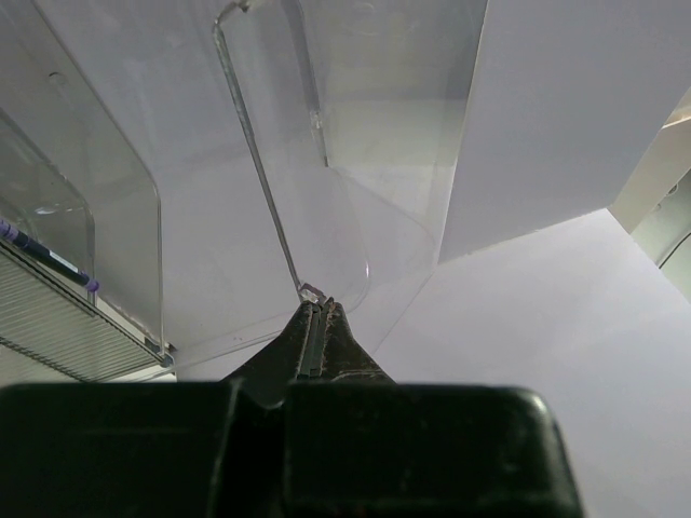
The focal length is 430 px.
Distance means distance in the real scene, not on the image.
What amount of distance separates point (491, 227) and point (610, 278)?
253 millimetres

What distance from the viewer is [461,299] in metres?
0.82

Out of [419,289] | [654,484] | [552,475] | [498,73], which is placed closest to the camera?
[552,475]

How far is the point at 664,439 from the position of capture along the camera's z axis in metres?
0.65

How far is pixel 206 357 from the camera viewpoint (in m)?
0.83

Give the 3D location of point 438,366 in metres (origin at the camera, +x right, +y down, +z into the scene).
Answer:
(0.183, 0.186, 0.762)

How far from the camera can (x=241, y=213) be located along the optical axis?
546 millimetres

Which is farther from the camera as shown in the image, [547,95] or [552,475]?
[547,95]

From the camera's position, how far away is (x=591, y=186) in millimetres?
786

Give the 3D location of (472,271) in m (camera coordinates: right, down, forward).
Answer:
(0.270, 0.017, 0.846)

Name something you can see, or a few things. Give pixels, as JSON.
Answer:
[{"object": "clear drawer", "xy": [312, 216]}]

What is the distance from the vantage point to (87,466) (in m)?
0.03

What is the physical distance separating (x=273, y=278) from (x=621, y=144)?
0.62m

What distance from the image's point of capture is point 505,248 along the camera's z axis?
33.96 inches

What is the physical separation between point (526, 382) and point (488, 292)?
0.584ft

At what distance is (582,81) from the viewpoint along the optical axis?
1.803 ft

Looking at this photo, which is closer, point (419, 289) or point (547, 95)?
point (547, 95)

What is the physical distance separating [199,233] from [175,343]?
34.3cm
